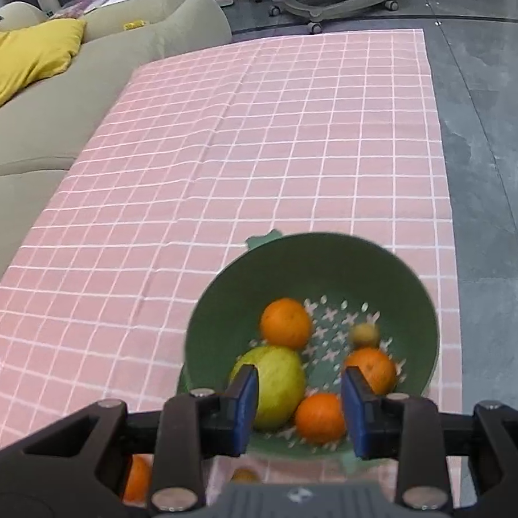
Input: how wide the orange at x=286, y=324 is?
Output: roughly 4.5 cm
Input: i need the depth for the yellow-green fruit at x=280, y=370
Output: roughly 33.0 cm
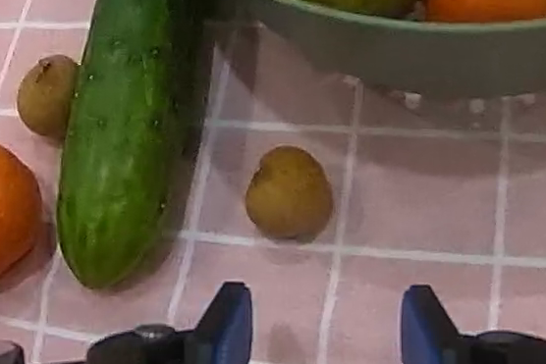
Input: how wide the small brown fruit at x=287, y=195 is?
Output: roughly 2.4 cm
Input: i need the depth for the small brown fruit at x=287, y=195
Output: roughly 20.7 cm
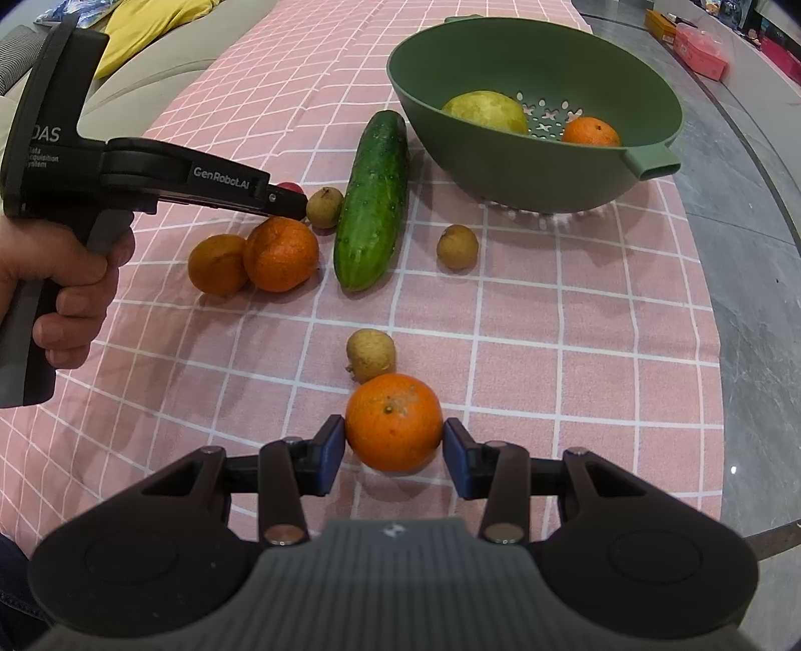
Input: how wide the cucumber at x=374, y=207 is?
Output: roughly 3.7 cm
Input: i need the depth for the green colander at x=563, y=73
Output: roughly 24.0 cm
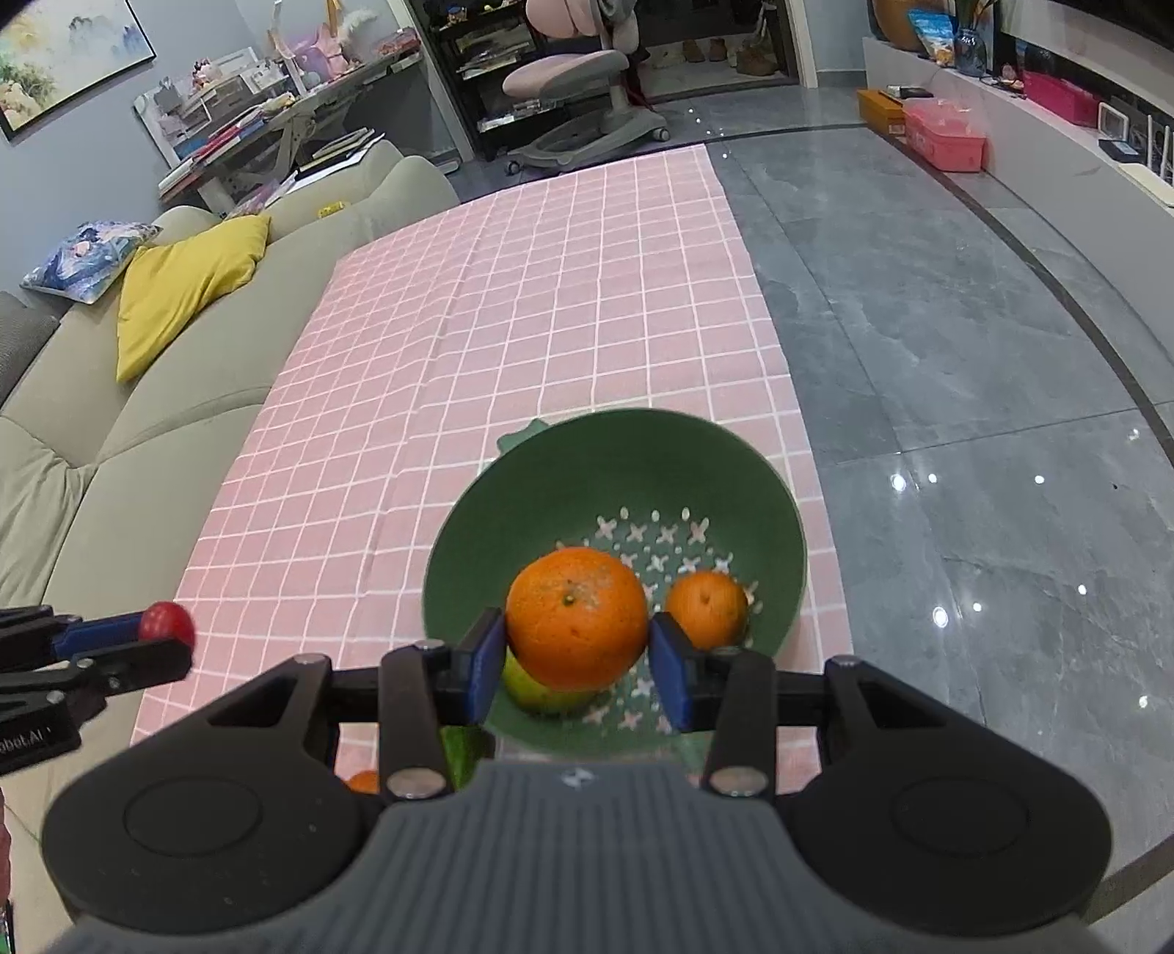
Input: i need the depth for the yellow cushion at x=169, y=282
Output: roughly 98.5 cm
